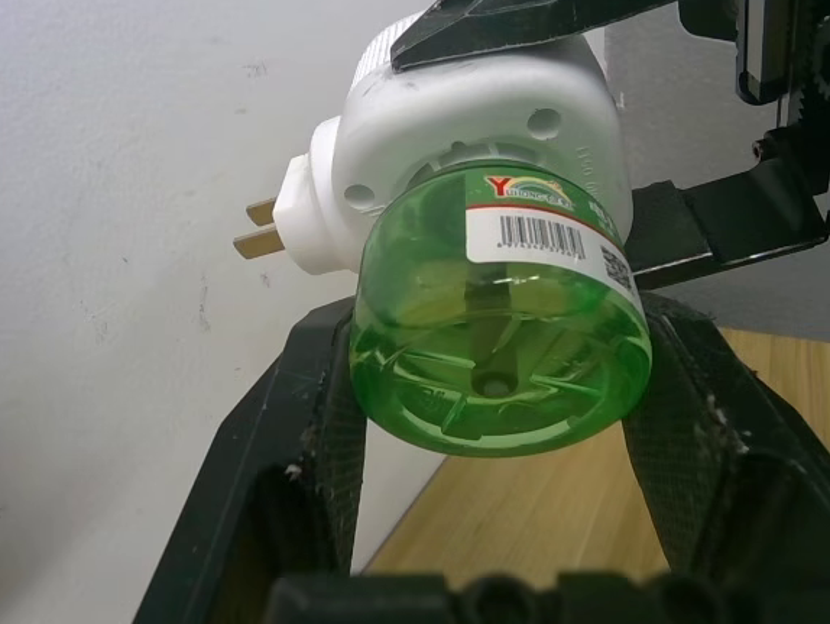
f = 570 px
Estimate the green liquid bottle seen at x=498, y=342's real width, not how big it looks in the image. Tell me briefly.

The real-world width of the green liquid bottle seen at x=498, y=342 is close to 36 millimeters.

